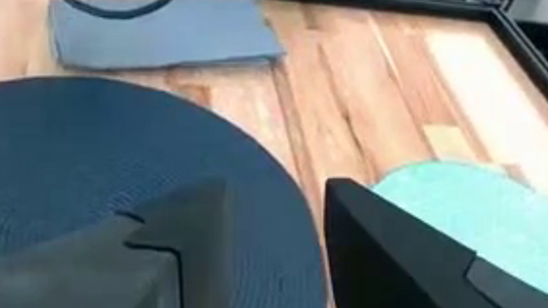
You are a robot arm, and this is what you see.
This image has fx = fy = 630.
What distance is the spot at [252, 305] from the camera at? Reply in plain English. -> Somewhere near 44.9 cm.
What's the distance from my viewpoint to the spot at [97, 4]? Reply in plain English. -> Maybe 68.9 cm.
What distance separates the spot at [473, 2] from the camera? Reply in plain English. -> I'd say 88.2 cm.
What's the camera depth reading for the spot at [531, 179]? Reply in plain English. -> Roughly 64.2 cm.
Identify the one closer to the camera: the spot at [165, 97] or the spot at [279, 279]. Reply in plain English. -> The spot at [279, 279] is nearer.
Camera distance of the spot at [506, 287]? Reply in plain English. -> 7.1 cm, roughly.
